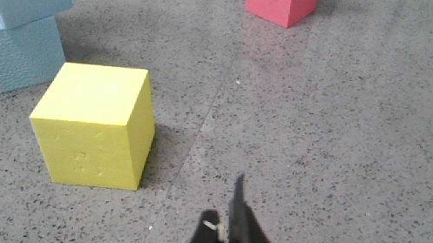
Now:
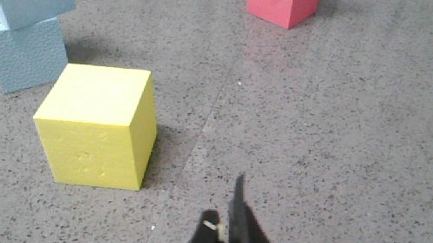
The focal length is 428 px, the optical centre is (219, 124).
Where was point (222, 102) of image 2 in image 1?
[221, 101]
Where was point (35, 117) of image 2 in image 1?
[31, 116]
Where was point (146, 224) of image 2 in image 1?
[144, 224]
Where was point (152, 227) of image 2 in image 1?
[150, 227]
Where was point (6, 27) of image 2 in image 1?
[3, 26]
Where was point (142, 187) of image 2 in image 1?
[140, 187]
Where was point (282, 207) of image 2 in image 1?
[281, 207]
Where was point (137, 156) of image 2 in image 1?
[134, 155]
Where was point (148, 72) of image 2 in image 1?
[146, 71]
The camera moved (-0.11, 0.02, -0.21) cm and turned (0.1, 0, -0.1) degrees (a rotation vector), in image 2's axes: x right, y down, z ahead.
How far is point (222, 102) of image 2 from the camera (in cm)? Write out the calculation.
Match in image 1: (221, 101)
Lens distortion: small
Corrected for the turn = (221, 101) rotated by (-0.1, 0, 0.1) degrees = (221, 102)
Disparity in x = 221 - 222 = -1 px, too small to triangulate
Estimated depth: about 38.0 cm
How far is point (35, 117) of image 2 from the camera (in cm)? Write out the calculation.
Match in image 1: (31, 116)
Lens distortion: small
Corrected for the turn = (31, 116) rotated by (-0.1, 0, 0.1) degrees = (31, 116)
Disparity in x = 31 - 35 = -4 px, too small to triangulate
Estimated depth: about 26.5 cm
